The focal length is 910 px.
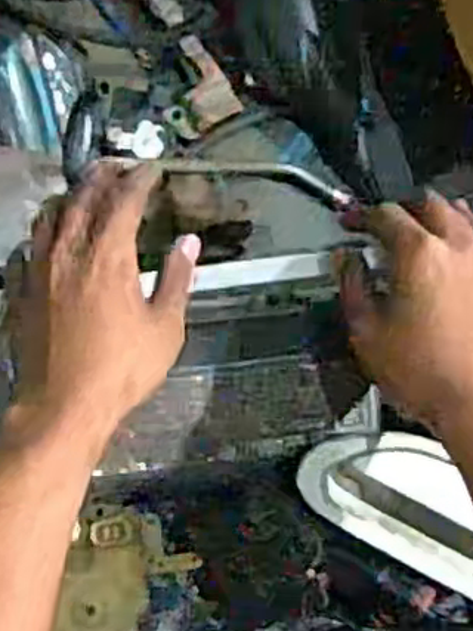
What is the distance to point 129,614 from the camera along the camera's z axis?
0.541 m

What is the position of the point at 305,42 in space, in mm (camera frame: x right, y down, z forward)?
(48, -188, 687)

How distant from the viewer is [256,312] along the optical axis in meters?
0.566

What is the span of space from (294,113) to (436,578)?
1.163 ft

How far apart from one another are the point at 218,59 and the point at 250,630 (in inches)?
15.99

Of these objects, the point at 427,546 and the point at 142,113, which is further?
the point at 142,113

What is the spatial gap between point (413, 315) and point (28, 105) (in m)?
0.333

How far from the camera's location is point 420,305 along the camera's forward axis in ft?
1.579

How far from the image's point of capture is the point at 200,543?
557 mm

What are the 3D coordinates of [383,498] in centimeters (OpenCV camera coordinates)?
(9.1, 11.4, 55.7)

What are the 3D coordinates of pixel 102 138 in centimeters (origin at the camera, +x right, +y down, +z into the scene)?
(-9.5, -12.2, 67.3)

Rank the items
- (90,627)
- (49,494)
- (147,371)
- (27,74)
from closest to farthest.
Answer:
1. (49,494)
2. (147,371)
3. (90,627)
4. (27,74)

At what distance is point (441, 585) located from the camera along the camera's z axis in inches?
21.00

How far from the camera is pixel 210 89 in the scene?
0.691 metres

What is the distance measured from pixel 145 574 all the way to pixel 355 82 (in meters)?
0.376

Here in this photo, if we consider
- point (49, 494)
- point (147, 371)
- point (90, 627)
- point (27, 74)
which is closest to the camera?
point (49, 494)

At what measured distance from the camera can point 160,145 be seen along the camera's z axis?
2.229 ft

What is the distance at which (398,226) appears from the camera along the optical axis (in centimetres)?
50.2

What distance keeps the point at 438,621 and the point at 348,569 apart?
6.2 cm

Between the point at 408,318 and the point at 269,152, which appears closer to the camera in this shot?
the point at 408,318

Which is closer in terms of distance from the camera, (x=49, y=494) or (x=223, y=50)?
(x=49, y=494)

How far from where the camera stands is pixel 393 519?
0.550m

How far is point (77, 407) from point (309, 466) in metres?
0.158
